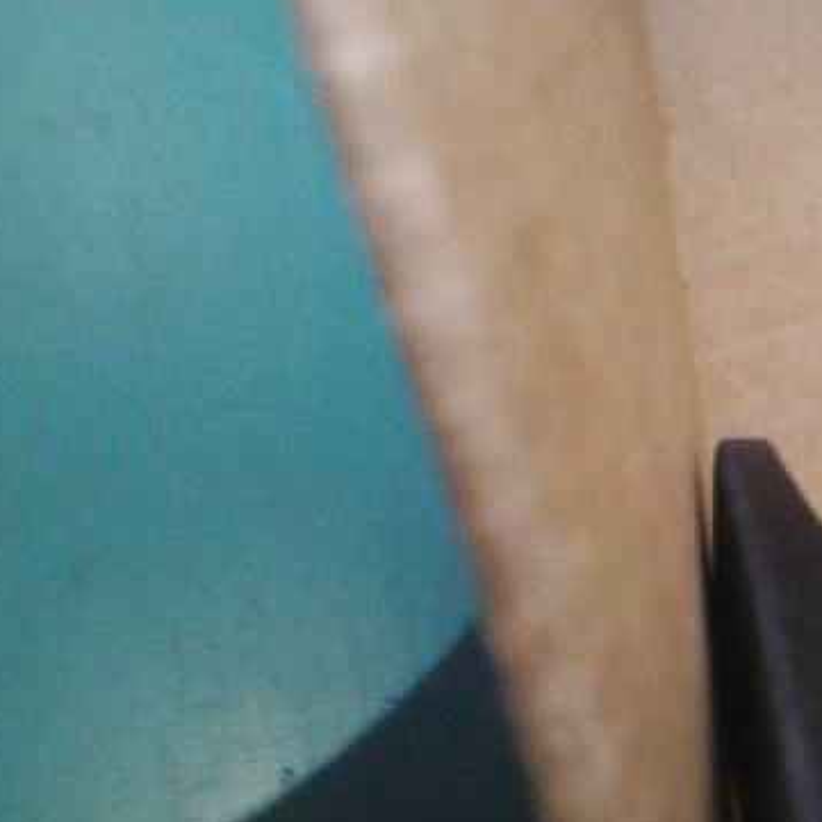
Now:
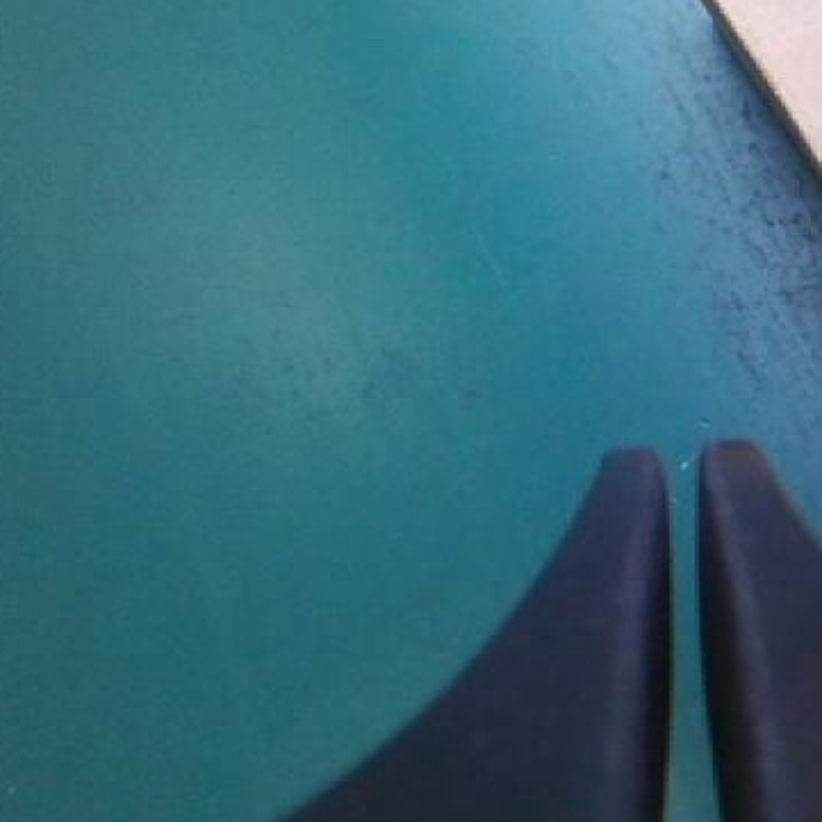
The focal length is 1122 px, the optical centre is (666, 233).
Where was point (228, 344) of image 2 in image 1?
out of view
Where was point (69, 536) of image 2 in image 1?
out of view
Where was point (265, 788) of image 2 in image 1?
out of view
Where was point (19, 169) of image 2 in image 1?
out of view
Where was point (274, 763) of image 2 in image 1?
out of view
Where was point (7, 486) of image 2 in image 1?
out of view
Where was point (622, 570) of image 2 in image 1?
on the gripper
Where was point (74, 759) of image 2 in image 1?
out of view
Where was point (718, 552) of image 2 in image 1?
on the gripper
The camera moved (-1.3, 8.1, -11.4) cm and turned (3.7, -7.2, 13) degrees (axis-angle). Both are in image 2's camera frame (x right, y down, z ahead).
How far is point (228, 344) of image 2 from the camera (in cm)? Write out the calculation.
Match in image 1: out of view, so can't triangulate
Depth by eye ≈ 44.3 cm
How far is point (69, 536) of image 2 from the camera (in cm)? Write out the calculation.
Match in image 1: out of view, so can't triangulate
Depth by eye ≈ 44.5 cm
